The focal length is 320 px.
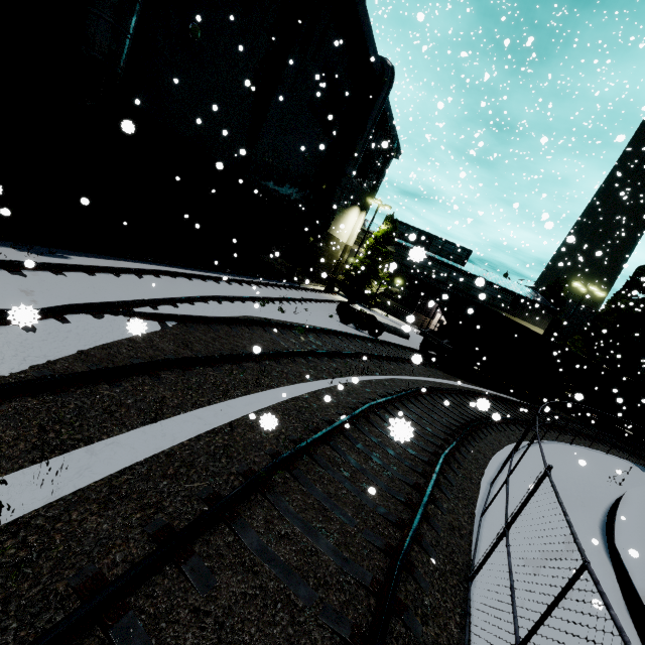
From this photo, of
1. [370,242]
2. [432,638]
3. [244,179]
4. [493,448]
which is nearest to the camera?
[432,638]

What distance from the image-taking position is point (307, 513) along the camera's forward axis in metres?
4.49

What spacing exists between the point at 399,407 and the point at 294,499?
5904mm

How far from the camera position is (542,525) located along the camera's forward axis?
24.1 feet

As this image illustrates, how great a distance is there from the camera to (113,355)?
593cm

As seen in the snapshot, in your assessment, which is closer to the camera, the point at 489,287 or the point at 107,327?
the point at 107,327

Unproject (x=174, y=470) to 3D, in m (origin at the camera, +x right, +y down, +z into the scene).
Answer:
(-1.95, 1.95, 4.25)

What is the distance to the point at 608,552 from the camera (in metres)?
7.92

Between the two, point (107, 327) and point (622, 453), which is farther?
point (622, 453)

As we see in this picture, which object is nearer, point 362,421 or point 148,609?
point 148,609

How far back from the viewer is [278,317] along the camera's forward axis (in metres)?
14.2

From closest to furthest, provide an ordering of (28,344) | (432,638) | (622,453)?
(432,638)
(28,344)
(622,453)

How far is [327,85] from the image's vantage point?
62.7 ft

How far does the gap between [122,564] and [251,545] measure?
4.26 feet

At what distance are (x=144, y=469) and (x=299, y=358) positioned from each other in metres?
6.26

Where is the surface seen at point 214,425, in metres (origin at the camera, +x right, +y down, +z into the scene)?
(-1.86, 1.78, 5.55)

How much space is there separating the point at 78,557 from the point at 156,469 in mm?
1321

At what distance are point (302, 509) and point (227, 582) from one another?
146cm

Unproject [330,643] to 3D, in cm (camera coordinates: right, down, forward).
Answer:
(7, 309, 311)

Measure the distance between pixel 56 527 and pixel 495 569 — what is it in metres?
6.17

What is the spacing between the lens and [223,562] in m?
3.37

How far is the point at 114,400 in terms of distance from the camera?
489cm

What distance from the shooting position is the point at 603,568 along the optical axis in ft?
22.6
